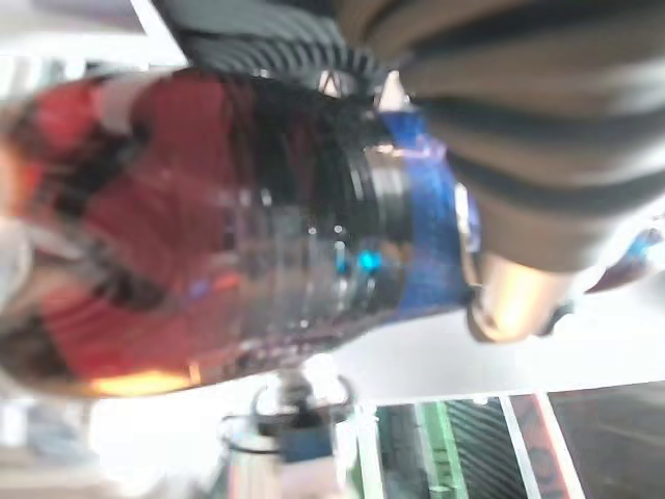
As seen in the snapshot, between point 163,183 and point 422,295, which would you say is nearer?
point 163,183

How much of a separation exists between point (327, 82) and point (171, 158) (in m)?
0.048

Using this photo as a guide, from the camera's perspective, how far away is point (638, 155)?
4.6 cm

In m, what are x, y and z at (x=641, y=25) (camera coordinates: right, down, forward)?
(0.035, -0.028, 0.037)

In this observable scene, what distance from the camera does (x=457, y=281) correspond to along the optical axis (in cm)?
8.9

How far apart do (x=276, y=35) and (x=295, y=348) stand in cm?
7.0

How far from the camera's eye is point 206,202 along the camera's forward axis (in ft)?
0.206

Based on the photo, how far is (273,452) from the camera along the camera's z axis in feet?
0.721

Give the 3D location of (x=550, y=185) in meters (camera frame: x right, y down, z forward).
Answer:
(0.035, -0.014, 0.054)

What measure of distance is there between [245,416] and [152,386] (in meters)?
0.186

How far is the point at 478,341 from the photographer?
0.309 feet

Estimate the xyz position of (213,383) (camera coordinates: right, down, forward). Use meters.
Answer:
(-0.029, 0.027, 0.075)

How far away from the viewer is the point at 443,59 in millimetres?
52

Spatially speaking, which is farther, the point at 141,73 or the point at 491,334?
the point at 491,334

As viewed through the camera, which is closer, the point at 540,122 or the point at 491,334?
the point at 540,122

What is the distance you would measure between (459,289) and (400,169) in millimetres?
38

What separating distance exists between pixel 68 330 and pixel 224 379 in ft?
0.106

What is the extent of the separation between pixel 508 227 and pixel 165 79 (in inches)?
2.87

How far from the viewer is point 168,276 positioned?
61mm

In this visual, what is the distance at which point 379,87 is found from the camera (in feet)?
0.304

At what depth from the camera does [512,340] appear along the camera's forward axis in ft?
0.292
